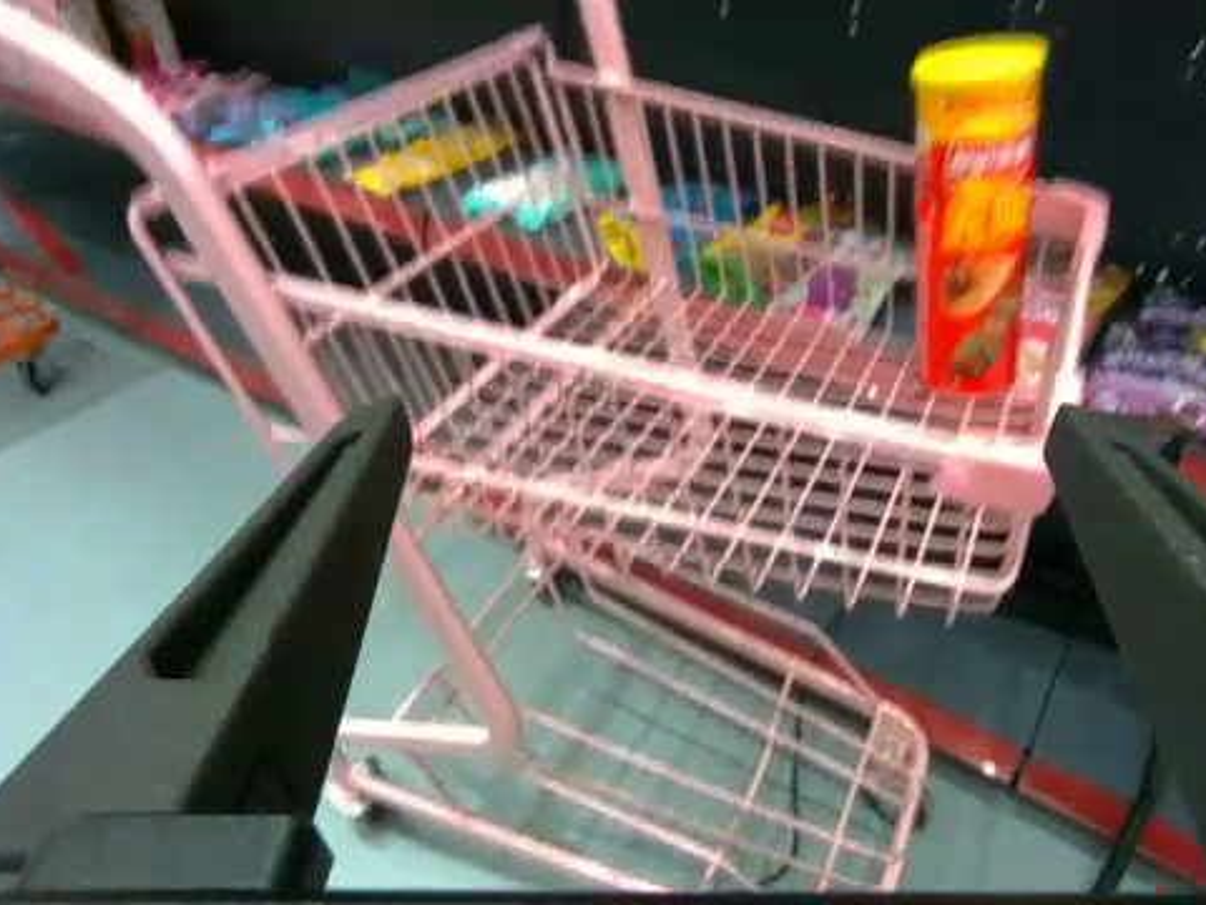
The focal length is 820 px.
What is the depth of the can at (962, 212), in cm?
47.2
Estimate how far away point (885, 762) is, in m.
0.931
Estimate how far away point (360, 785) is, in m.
0.867
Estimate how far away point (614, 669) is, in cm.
109.4
